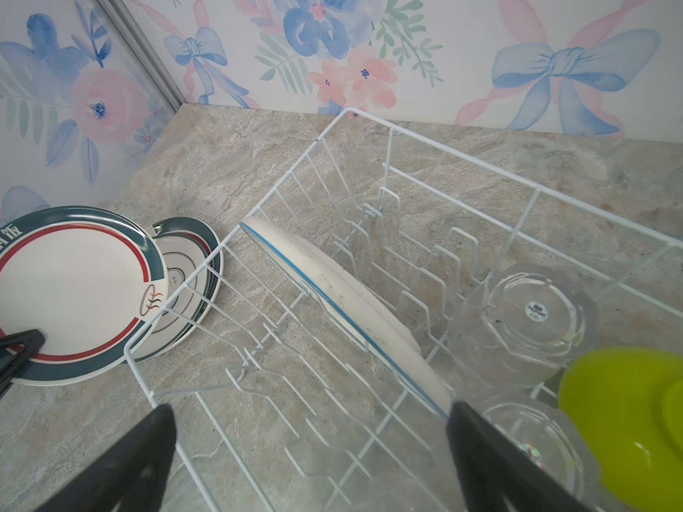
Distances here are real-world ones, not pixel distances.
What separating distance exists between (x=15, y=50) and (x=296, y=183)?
0.46 meters

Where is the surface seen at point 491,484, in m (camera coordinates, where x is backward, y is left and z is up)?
(-0.080, -0.039, -0.057)

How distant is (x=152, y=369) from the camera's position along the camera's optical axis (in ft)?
1.14

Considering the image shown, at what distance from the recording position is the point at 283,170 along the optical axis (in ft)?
1.52

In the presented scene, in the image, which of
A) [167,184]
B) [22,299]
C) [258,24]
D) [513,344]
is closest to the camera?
[513,344]

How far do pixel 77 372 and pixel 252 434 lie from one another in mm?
188

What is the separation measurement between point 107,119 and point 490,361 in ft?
2.35

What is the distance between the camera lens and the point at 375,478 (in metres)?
0.27

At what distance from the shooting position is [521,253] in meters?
0.35

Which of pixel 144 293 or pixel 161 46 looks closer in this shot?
pixel 144 293

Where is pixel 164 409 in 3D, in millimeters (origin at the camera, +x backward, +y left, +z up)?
(-85, 56, -45)

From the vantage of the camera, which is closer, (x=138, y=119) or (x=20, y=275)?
(x=20, y=275)

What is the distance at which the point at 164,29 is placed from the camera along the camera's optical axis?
1.615 feet

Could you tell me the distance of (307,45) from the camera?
0.44 m

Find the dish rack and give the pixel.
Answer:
(292, 171)

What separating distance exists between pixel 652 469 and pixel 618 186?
0.29 meters

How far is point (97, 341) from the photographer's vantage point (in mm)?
284

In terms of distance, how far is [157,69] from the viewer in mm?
561
